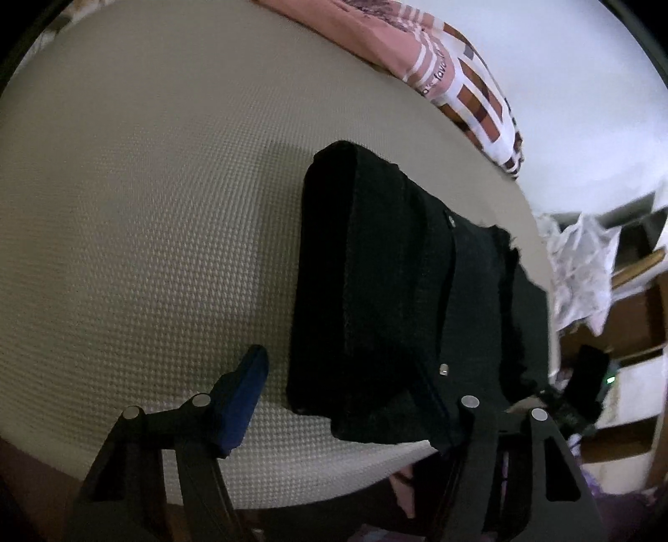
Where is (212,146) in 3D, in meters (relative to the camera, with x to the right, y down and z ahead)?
(-0.077, -0.085, 0.133)

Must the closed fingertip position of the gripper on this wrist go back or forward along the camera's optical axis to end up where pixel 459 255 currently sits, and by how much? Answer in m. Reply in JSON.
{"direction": "forward", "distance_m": 0.043}

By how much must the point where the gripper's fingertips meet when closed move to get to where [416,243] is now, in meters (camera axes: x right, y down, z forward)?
(0.048, -0.057, 0.012)

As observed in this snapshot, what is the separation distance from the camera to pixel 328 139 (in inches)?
7.46

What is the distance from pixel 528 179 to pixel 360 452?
1080 mm

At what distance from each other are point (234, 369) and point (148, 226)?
0.281 ft

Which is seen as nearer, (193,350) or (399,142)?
(193,350)

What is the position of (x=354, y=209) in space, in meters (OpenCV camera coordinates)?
(0.009, -0.034, 0.117)

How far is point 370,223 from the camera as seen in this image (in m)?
0.121

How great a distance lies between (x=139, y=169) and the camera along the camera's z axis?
0.341 feet

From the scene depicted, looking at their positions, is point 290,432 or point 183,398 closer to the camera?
point 183,398

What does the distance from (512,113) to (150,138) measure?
32.91 inches

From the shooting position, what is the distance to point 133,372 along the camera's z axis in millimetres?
85

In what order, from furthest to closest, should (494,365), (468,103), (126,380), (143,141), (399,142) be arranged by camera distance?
(468,103) > (399,142) > (494,365) > (143,141) > (126,380)

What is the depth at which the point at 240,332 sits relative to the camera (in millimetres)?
121

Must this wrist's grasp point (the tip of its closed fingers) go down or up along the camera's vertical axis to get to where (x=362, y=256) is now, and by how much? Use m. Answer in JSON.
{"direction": "up", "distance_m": 0.046}

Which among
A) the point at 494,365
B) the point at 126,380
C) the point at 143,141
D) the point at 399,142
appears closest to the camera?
the point at 126,380

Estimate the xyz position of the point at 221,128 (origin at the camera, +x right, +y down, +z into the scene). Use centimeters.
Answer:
(-7.6, -10.3, 13.8)

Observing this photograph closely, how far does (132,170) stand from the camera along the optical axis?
0.102 m

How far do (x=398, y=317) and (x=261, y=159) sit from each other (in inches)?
5.08

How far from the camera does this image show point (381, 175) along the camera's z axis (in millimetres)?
130

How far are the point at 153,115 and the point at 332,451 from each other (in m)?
0.243

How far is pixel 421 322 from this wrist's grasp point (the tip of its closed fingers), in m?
0.052

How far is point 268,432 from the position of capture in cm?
11.3

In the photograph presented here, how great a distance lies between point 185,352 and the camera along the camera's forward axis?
0.103m

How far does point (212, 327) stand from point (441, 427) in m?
0.106

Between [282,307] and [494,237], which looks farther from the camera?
[494,237]
